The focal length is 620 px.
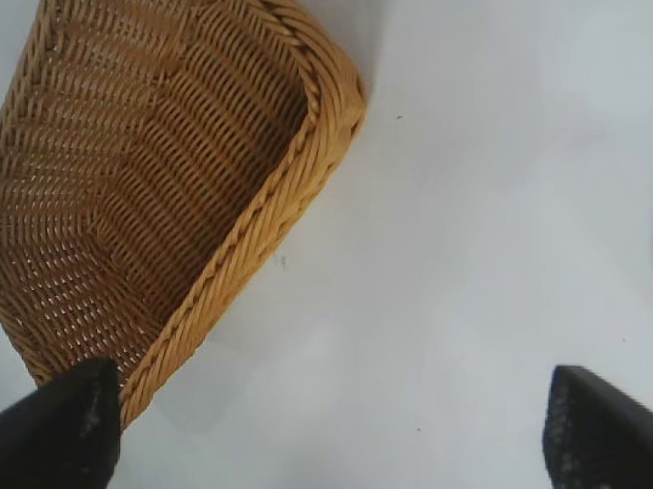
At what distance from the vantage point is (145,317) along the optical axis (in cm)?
43.7

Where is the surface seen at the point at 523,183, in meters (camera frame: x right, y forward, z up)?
(0.095, 0.299, 0.029)

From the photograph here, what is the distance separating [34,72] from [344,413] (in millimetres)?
259

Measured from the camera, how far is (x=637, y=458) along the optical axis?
9.0 centimetres

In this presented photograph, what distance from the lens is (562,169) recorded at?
0.290 metres

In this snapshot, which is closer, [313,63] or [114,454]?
[114,454]

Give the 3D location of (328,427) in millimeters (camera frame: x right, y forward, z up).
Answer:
(1, 374, -110)

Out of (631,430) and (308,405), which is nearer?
(631,430)

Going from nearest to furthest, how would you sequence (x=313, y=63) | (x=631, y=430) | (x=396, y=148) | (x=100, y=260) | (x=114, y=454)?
(x=631, y=430)
(x=114, y=454)
(x=313, y=63)
(x=396, y=148)
(x=100, y=260)

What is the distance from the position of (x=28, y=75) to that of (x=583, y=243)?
0.992 feet

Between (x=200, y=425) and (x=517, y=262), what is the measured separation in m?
0.246

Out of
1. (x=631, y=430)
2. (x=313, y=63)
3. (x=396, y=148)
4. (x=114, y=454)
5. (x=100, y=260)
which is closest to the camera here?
(x=631, y=430)

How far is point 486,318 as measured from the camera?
1.037ft

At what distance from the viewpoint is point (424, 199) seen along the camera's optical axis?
32.6cm

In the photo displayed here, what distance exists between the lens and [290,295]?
0.378 metres

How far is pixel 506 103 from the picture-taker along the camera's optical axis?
0.983ft

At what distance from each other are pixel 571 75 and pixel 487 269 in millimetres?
99

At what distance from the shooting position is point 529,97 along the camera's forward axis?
0.294 m

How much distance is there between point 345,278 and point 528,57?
0.151 metres

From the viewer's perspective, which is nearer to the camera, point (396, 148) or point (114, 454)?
point (114, 454)

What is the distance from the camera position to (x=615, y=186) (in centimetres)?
27.9

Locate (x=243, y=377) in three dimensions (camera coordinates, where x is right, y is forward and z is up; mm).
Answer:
(-54, 404, -86)

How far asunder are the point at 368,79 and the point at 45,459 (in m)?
0.280
